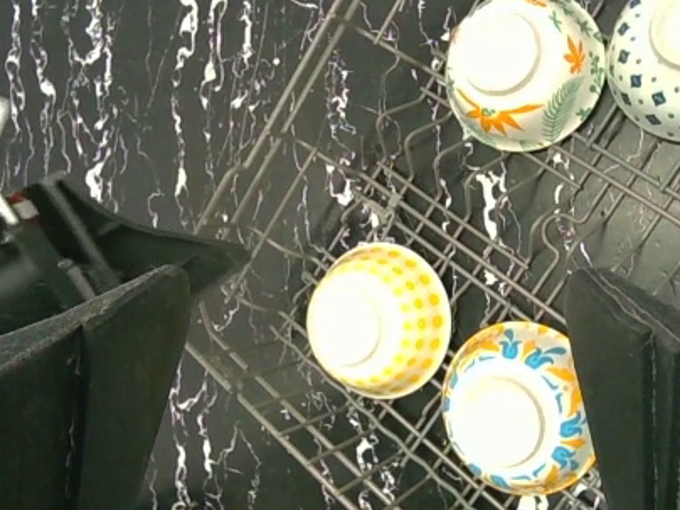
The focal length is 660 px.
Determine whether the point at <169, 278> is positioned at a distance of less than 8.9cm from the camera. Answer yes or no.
No.
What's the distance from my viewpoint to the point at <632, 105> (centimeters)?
40.5cm.
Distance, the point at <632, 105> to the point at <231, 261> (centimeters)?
27.2cm.
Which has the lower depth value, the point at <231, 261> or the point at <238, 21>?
The point at <231, 261>.
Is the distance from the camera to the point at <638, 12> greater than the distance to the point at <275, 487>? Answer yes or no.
No.
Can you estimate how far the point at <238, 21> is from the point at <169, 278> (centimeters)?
54.1cm.
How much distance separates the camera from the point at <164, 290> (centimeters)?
13.8cm.
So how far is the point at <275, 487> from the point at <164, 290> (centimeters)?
51.0cm.
